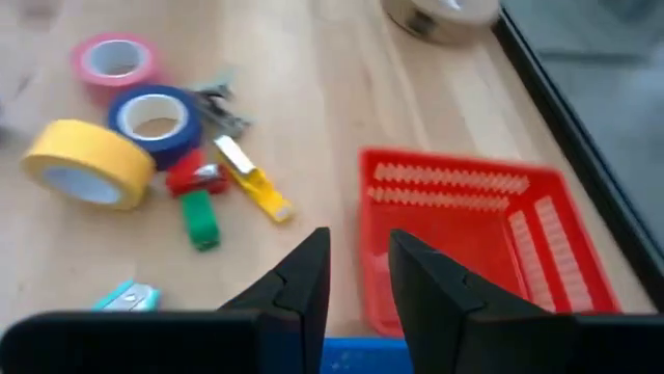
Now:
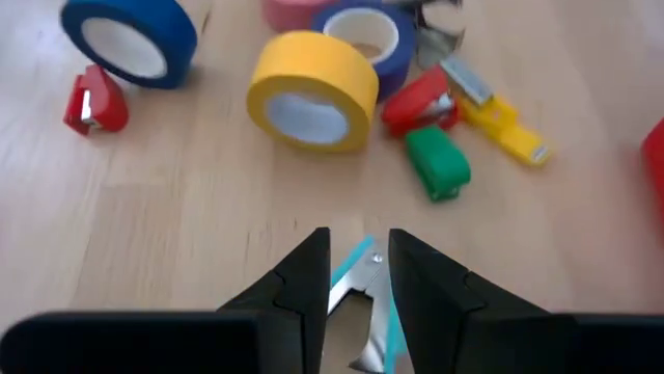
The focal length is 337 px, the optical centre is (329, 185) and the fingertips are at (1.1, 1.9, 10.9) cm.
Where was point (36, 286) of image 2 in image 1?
out of view
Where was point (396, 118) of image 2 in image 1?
[175, 184]
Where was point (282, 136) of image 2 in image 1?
[69, 197]
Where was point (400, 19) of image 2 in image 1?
[195, 105]
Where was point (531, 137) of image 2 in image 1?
[279, 201]
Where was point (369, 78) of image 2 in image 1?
[136, 157]
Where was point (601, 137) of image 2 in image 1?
[335, 200]
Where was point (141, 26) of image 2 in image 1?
out of view
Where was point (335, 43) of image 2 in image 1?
[100, 131]
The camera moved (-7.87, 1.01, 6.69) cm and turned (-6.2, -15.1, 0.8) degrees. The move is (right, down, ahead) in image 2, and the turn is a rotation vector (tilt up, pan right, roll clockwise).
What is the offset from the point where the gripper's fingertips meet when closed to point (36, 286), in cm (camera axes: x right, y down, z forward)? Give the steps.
Same point in image 1: out of view, so can't triangulate
Depth: about 16.2 cm
Right of the camera = (x - centre x) * depth / focal length = (36 - 329) * 16.2 / 337 = -14.1 cm
Down from the camera = (y - centre y) * depth / focal length = (286 - 185) * 16.2 / 337 = 4.9 cm
Offset = (right, down, depth) - fingertips = (-14.1, 4.9, 16.2) - (1.1, 1.9, 10.9) = (-15.2, 3.0, 5.3) cm
Is that point where the fingertips would close? no
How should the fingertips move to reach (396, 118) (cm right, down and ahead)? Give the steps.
Same point in image 1: (175, 184)
Lens distortion: small
With the camera's turn undone = (175, 184) rotated by (6.2, 15.1, -0.8) degrees = (272, 150)
Parallax in x = 272 - 396 = -124 px
Pixels from centre = 272 - 329 = -57 px
Depth = (focal length * move right - pixels from centre * move ahead) / parallax = (337 * (-7.87) - (-57) * 6.69) / (-124) = (-2652.19 - (-381.33)) / (-124) = -2270.86 / (-124) = 18.3 cm
Right of the camera = (x - centre x) * depth / focal length = (396 - 329) * 18.3 / 337 = 3.6 cm
Down from the camera = (y - centre y) * depth / focal length = (118 - 185) * 18.3 / 337 = -3.6 cm
Offset = (right, down, depth) - fingertips = (3.6, -3.6, 18.3) - (1.1, 1.9, 10.9) = (2.5, -5.5, 7.4) cm
Is that point where the fingertips would close? no
